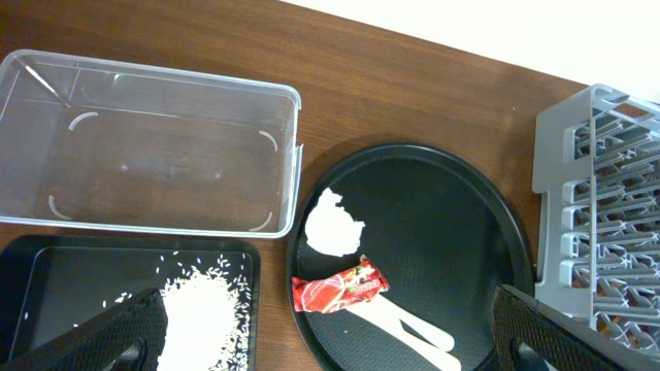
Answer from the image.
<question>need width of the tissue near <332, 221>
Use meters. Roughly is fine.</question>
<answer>Maybe 0.08 m.</answer>
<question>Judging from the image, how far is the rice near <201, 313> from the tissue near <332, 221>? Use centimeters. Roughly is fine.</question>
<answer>It comes to 20 cm.</answer>
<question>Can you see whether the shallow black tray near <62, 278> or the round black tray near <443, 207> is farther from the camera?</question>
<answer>The round black tray is the farther one.</answer>
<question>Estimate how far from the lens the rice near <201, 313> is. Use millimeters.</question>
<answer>405 mm, roughly.</answer>
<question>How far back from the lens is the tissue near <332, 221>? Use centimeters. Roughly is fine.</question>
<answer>The camera is 47 cm from the tissue near <332, 221>.</answer>
